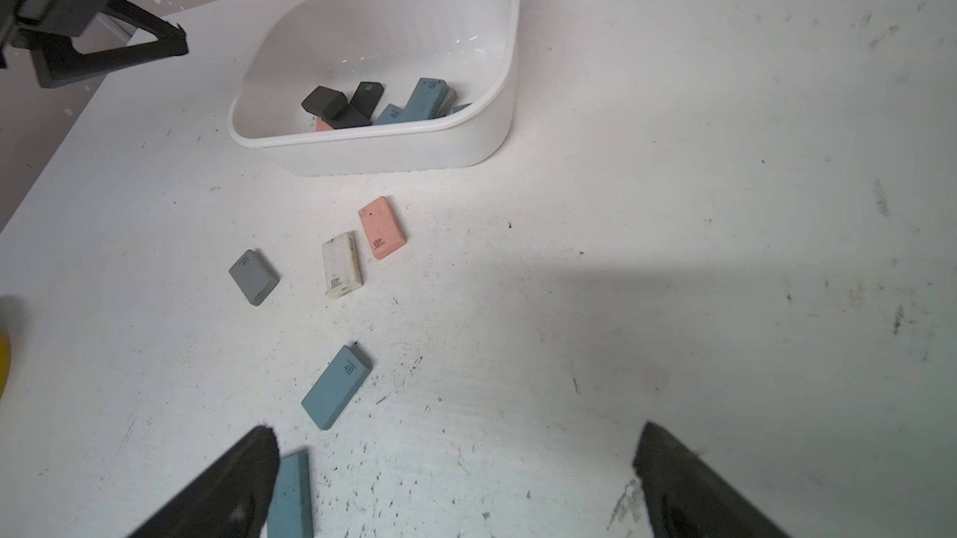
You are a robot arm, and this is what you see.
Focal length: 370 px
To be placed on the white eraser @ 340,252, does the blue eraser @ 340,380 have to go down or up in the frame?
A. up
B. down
A. up
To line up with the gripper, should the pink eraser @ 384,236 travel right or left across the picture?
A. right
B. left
A. right
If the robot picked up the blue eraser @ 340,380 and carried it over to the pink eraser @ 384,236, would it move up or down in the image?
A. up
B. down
A. up
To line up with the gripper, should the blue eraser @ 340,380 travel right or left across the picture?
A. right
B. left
A. right
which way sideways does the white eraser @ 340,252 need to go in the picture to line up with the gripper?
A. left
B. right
B. right
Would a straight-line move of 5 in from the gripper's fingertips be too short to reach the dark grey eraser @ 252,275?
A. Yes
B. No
A. Yes
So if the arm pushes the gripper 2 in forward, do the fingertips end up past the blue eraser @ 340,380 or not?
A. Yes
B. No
B. No
